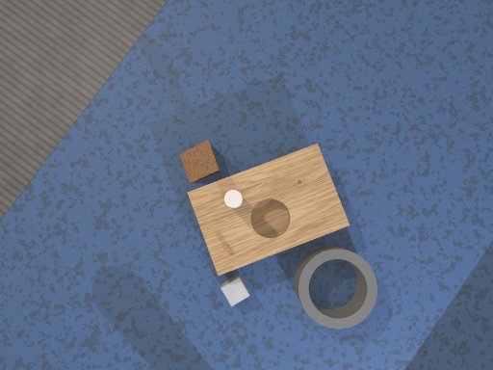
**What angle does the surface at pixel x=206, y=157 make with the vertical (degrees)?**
57 deg

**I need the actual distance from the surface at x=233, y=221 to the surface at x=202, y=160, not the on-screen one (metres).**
0.101 m

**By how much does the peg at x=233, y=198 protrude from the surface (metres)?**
0.054 m

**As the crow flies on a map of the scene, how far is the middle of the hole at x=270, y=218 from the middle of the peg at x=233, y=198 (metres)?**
0.052 m

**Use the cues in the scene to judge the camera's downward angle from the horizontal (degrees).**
86 deg

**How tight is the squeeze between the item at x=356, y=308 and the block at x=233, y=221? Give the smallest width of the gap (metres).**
0.020 m

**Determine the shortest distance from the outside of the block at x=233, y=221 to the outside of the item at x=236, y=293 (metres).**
0.014 m

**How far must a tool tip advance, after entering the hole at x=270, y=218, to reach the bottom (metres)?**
0.022 m

